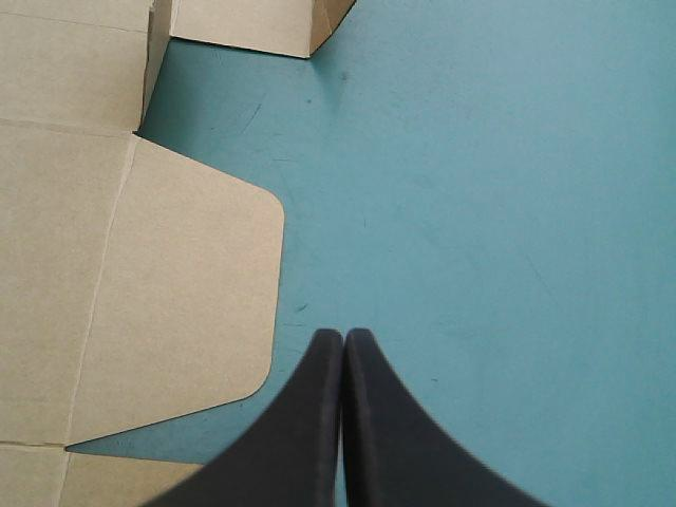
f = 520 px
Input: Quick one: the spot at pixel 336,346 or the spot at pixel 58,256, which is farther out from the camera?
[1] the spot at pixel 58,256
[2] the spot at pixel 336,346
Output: 1
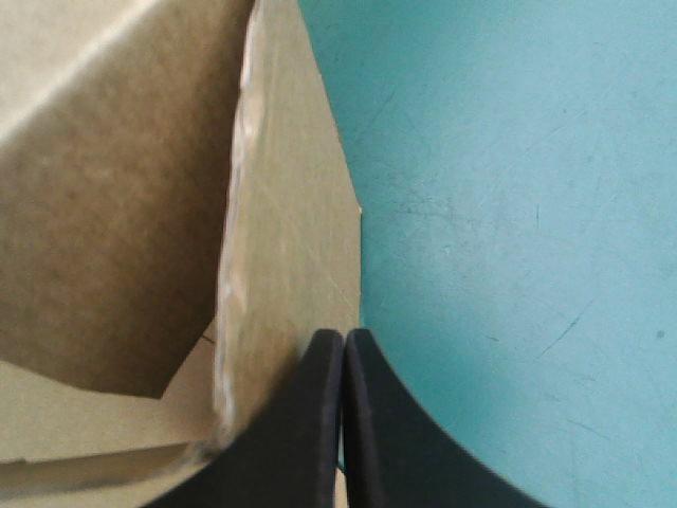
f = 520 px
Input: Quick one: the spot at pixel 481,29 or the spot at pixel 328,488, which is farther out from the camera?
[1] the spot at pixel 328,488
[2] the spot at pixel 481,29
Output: 2
